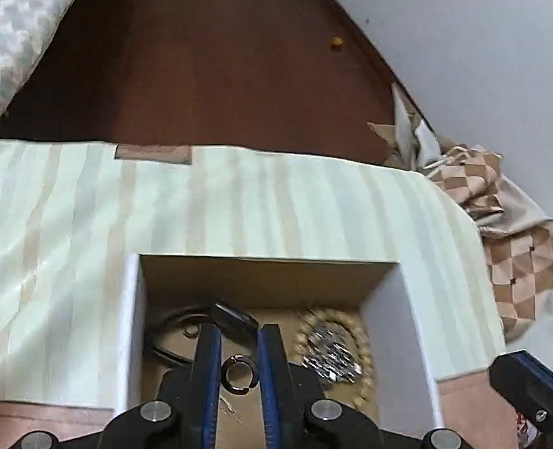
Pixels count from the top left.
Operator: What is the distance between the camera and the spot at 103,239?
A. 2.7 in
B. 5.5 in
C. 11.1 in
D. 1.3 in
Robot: C.
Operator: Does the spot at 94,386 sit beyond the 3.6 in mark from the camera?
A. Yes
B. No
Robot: A.
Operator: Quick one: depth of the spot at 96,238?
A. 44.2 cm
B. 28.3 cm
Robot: B.
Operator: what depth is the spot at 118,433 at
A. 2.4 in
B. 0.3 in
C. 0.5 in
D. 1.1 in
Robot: A.
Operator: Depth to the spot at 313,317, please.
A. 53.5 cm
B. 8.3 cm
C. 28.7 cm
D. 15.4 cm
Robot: C.
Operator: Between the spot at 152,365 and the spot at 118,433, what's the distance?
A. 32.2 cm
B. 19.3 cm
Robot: B.
